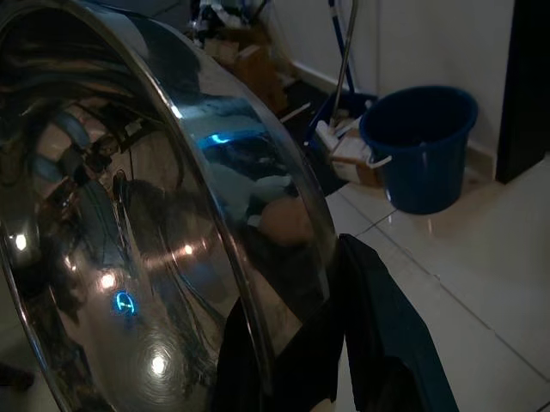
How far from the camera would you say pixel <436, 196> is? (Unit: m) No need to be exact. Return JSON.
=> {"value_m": 0.95}
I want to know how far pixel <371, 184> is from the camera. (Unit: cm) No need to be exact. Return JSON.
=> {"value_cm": 115}
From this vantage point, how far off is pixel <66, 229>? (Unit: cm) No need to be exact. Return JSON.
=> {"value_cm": 17}
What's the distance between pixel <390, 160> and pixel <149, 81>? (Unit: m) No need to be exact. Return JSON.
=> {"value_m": 0.89}
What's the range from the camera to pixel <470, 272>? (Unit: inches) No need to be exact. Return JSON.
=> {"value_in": 34}
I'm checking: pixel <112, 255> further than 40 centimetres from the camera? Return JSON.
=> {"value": false}
